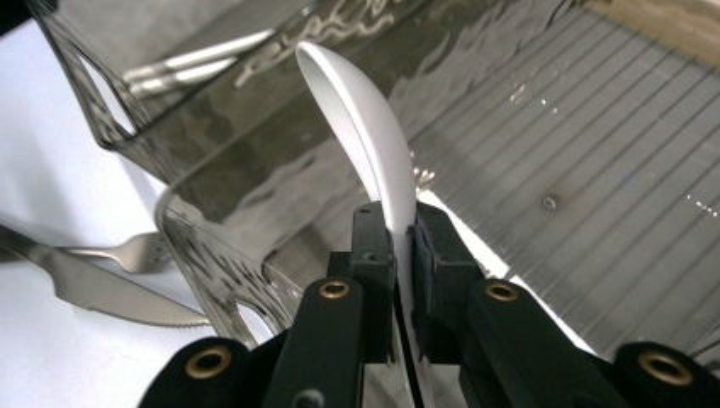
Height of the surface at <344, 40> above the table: 2 inches
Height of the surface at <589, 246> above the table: 0 inches
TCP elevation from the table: 3 inches
